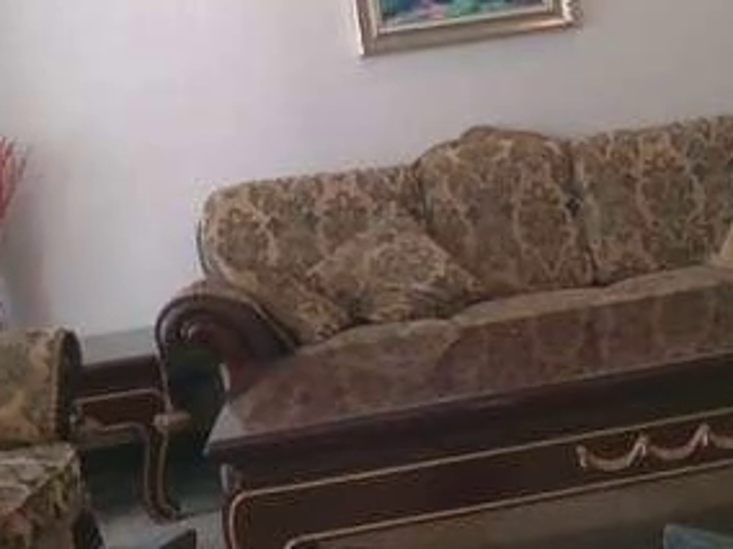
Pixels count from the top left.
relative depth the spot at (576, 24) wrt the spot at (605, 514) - 4.3 ft
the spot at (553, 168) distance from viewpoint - 11.6 ft
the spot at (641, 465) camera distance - 5.7 ft
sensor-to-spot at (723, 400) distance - 5.7 ft
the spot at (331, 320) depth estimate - 9.9 ft
